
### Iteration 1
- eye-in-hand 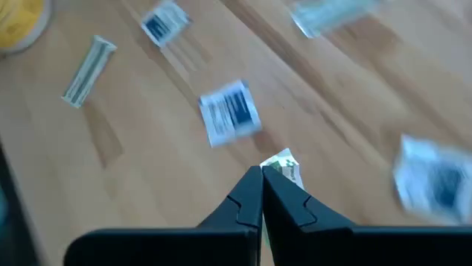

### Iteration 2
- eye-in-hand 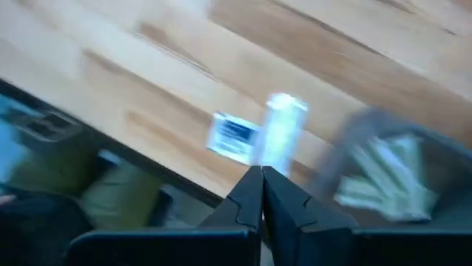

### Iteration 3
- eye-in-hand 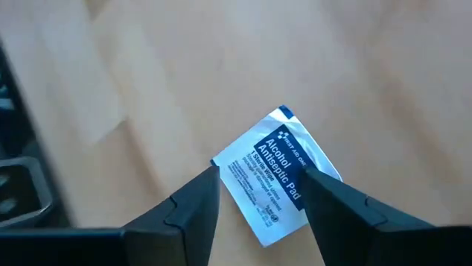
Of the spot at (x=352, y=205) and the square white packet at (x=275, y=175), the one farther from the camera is the square white packet at (x=275, y=175).
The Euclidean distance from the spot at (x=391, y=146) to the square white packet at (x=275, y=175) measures 4.8 centimeters.
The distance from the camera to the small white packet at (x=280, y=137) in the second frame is 27.7 centimeters.
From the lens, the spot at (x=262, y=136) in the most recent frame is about 10.7 centimeters away.
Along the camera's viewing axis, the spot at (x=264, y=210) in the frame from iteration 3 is 10.9 centimeters out.
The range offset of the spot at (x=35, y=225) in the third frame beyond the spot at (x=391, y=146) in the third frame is 8.2 centimeters.
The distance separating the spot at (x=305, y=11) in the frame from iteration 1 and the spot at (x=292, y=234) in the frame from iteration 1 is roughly 23.8 centimeters.
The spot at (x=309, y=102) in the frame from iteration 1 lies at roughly 21.8 centimeters from the camera.
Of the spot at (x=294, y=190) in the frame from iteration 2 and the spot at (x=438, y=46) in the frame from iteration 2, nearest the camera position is the spot at (x=294, y=190) in the frame from iteration 2.
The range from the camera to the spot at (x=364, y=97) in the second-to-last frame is 24.1 centimeters.
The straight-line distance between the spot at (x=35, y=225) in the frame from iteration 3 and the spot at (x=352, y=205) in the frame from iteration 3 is 21.3 centimeters.
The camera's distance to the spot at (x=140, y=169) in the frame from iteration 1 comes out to 24.8 centimeters.
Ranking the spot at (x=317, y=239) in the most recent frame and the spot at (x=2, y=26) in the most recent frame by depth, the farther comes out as the spot at (x=2, y=26) in the most recent frame.
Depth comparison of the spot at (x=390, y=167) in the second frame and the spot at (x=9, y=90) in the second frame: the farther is the spot at (x=9, y=90) in the second frame.
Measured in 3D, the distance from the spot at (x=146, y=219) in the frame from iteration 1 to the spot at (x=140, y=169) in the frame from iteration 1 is 4.9 centimeters.
